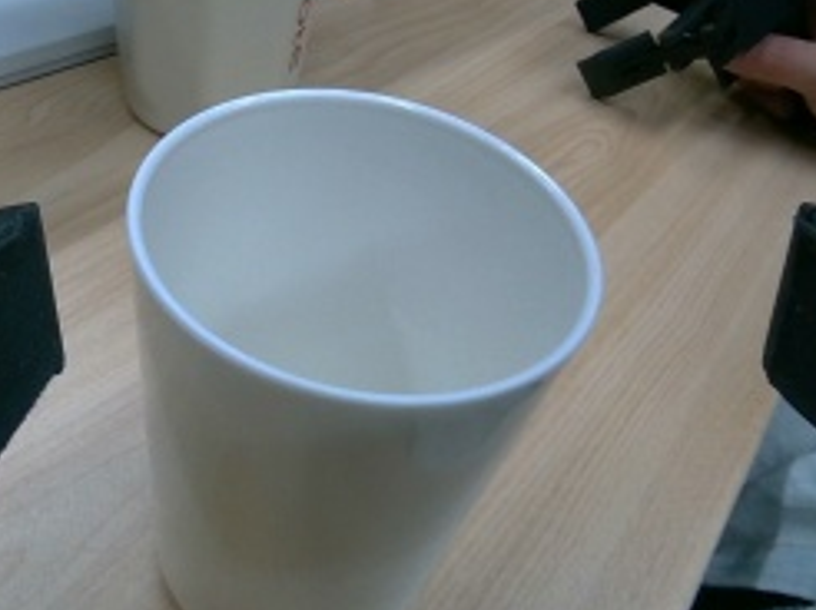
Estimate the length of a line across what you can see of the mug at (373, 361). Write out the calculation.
Actual span: about 6.4 cm
Edges: (144, 382), (581, 343)
Span in the image = sqrt((581 - 144)^2 + (382 - 343)^2) = 439 px
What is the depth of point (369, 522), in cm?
10.7
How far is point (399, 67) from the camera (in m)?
0.37
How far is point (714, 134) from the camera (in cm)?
38.6
